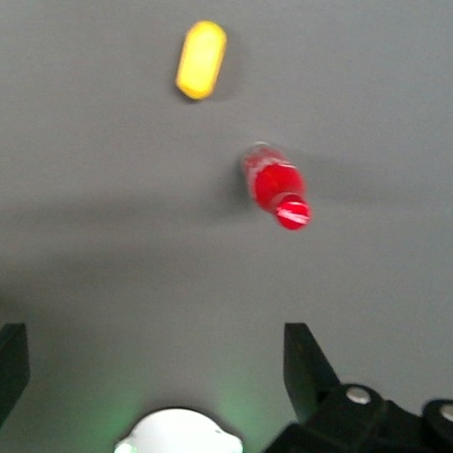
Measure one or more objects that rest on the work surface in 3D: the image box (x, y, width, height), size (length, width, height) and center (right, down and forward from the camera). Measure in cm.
red bottle: [243, 143, 68, 87]; [4.3, 3.8, 18.5]; [4.4, -5.4, 44.7] cm

